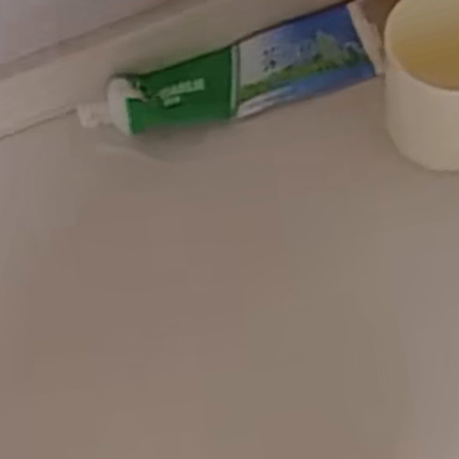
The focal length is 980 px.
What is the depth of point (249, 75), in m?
0.62
